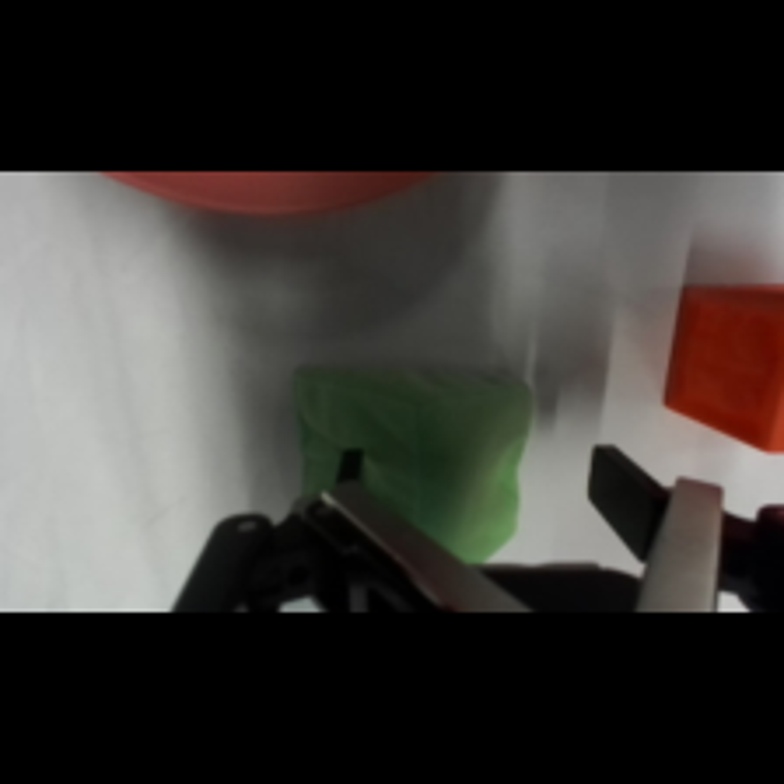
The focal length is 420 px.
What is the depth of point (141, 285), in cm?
16.2
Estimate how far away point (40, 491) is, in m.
0.179
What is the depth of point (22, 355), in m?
0.165
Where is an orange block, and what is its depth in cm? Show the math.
Position in the image: (729, 355)
Edge pixels: (724, 288), (724, 432)
Span in pixels = 432 − 288 = 144 px
Physical span ≈ 5.8 cm
Depth = focal length × physical span / span in pixels = 420 × 5.8 / 144 = 16.9 cm
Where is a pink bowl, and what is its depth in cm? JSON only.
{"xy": [225, 190], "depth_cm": 10.6}
